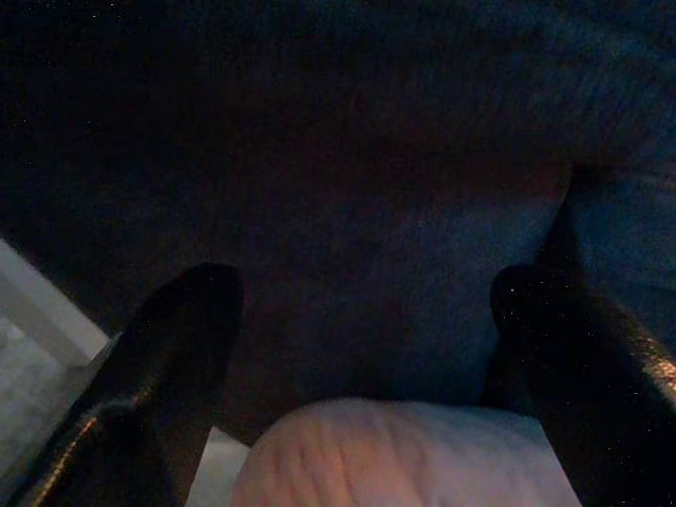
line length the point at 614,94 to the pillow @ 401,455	6.2 inches.
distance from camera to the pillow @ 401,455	7.3 inches.
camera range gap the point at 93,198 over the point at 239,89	1.9 inches.
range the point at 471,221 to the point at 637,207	2.6 inches.
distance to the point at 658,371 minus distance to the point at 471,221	-4.5 inches.
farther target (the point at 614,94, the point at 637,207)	The point at 637,207.
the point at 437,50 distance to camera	3.2 inches.
